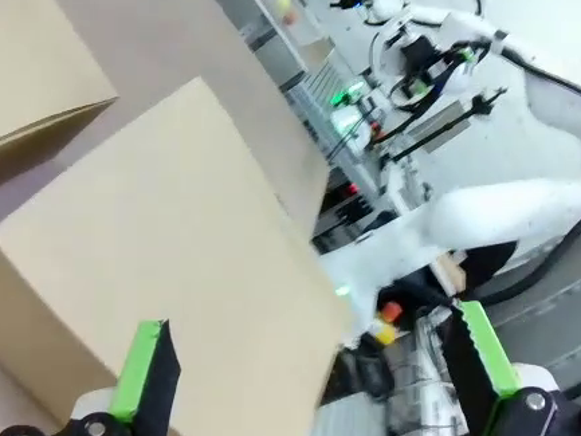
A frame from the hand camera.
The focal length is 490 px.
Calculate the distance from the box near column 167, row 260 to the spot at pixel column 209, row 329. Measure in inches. 2.2 inches.
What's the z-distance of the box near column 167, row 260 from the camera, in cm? 31.9 centimeters.
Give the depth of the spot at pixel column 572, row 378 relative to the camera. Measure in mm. 2473 millimeters.
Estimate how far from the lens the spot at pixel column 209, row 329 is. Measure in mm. 323 millimeters.
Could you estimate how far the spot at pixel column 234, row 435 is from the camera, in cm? 29.0 centimeters.
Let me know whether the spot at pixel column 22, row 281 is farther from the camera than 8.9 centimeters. Yep.
